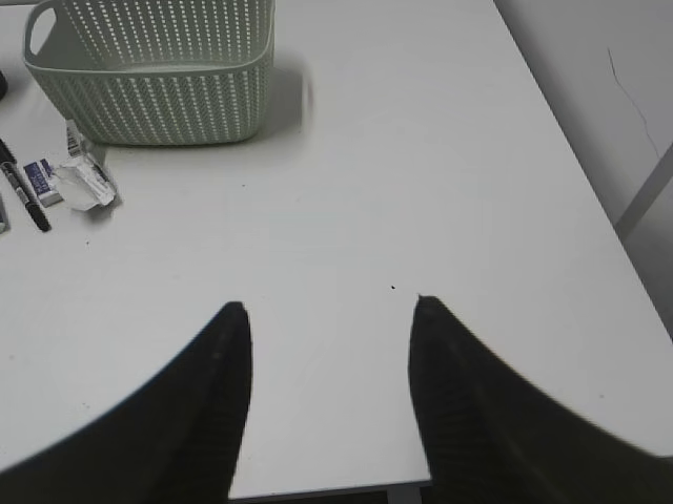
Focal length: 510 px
1. What is the projected distance from the fingertips to the basket at <195, 89> along the approach direction (cm)? A rough figure will do. Return JSON.
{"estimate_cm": 33}
2. how much to move the arm left or right and up or down so it lines up with the basket at <195, 89>
[cm] A rough figure will do. Return JSON. Count right and up as positive.
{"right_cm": -11, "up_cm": 1}
